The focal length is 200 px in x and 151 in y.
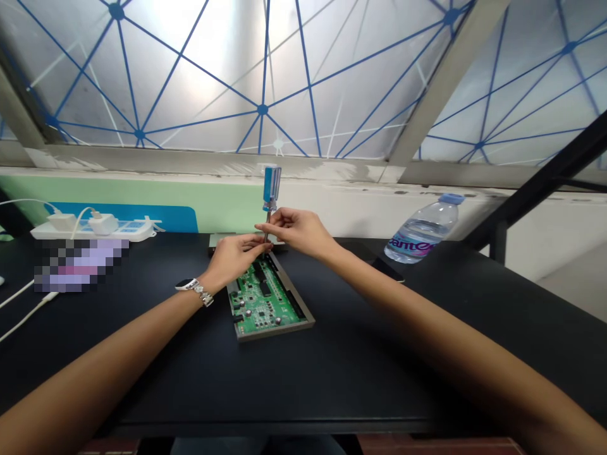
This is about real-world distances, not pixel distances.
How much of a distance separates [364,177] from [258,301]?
460 mm

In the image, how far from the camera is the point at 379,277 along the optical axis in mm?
280

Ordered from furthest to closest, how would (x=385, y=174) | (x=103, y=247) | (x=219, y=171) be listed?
(x=385, y=174) > (x=219, y=171) > (x=103, y=247)

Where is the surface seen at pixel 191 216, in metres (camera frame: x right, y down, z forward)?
(-0.275, -0.036, 0.440)

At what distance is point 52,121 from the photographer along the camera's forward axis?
0.952 ft

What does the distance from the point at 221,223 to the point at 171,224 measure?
131 mm

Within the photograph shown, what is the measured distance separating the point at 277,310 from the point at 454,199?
0.387m

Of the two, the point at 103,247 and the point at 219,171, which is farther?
the point at 219,171

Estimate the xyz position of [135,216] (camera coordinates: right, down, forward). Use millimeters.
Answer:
(-407, -37, 404)

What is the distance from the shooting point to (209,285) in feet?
0.818

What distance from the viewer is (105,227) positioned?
0.328m

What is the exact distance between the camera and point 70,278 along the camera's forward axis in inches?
10.24

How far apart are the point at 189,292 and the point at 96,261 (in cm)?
26.7

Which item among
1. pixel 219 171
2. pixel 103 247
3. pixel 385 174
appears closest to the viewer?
pixel 103 247

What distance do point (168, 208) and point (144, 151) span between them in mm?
179

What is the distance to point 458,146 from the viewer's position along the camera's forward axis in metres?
0.626

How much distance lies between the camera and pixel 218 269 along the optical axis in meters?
0.267

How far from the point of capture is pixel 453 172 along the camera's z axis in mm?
674

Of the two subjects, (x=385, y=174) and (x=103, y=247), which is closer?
(x=103, y=247)

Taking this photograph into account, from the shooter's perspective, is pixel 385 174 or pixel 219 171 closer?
pixel 219 171

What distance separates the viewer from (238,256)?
0.293 m

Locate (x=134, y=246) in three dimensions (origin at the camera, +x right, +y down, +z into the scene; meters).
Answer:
(-0.382, 0.057, 0.377)

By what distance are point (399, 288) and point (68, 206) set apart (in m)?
0.685
